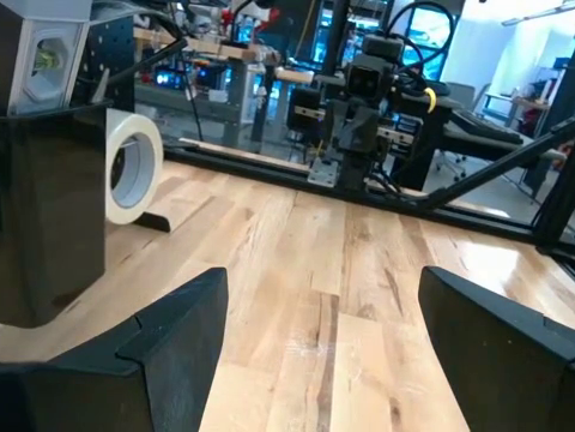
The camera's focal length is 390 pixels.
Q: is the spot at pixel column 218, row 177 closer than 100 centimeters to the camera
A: yep
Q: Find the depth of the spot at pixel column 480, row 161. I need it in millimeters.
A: Roughly 1267 millimeters.
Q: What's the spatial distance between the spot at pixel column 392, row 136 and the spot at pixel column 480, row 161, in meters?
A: Around 0.873 meters.
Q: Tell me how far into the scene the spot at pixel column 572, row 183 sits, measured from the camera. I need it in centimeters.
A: About 65.3 centimeters from the camera.
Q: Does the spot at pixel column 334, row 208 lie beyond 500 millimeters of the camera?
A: yep
